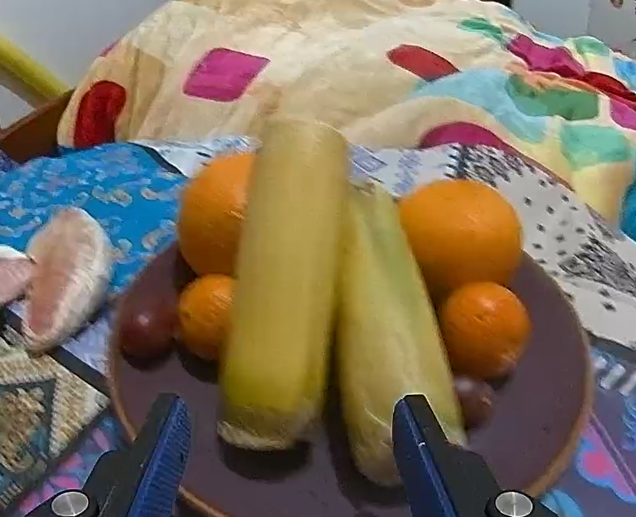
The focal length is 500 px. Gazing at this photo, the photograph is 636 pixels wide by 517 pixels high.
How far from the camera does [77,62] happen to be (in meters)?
1.347

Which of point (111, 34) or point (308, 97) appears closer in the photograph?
point (308, 97)

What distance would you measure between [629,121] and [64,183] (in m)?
0.602

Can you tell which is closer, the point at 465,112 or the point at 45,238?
the point at 45,238

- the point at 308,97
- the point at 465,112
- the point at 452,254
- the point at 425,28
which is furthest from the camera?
the point at 425,28

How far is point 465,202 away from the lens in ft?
0.689

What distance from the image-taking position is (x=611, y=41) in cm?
128.5

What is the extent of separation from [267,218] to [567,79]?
676 mm

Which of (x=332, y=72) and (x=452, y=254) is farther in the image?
(x=332, y=72)

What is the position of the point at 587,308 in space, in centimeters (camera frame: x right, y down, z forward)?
(13.1, 2.3, 22.0)

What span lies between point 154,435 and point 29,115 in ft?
2.339

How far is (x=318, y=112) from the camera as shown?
1.625 ft

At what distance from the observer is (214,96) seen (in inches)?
21.17

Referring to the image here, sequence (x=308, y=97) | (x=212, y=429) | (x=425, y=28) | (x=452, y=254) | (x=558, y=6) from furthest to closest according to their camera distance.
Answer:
(x=558, y=6), (x=425, y=28), (x=308, y=97), (x=452, y=254), (x=212, y=429)

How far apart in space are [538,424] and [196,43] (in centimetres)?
61.7

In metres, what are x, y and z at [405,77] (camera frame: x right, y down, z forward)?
(0.098, -0.200, 0.526)

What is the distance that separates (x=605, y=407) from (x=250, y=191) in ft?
0.561

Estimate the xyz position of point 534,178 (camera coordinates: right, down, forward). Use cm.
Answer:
(17.1, -6.5, 37.1)

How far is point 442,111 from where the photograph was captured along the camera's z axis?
417 mm

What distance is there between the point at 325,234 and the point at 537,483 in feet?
0.350

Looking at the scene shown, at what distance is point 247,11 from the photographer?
0.637 meters

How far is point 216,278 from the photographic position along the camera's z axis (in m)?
0.192

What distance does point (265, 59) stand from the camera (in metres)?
0.559
